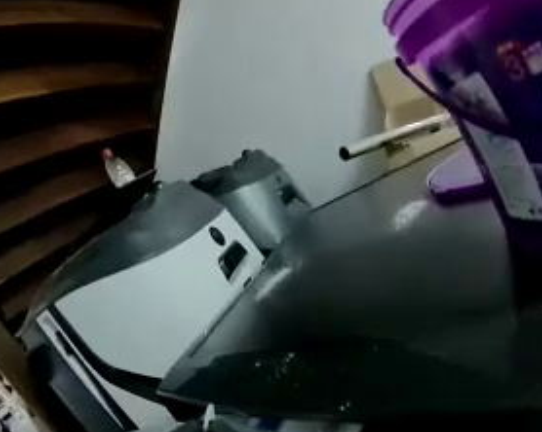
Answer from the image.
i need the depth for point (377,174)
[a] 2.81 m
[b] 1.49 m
[b] 1.49 m

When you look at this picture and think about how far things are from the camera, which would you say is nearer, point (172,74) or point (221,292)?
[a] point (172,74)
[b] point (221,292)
[b] point (221,292)

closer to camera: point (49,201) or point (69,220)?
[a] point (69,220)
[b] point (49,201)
[b] point (49,201)

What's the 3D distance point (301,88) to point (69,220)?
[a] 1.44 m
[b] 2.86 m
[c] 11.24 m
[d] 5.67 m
[a] 1.44 m

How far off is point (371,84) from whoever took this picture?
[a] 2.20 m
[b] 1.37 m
[b] 1.37 m

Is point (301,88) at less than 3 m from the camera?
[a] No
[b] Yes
[b] Yes

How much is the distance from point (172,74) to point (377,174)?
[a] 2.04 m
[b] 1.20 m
[b] 1.20 m

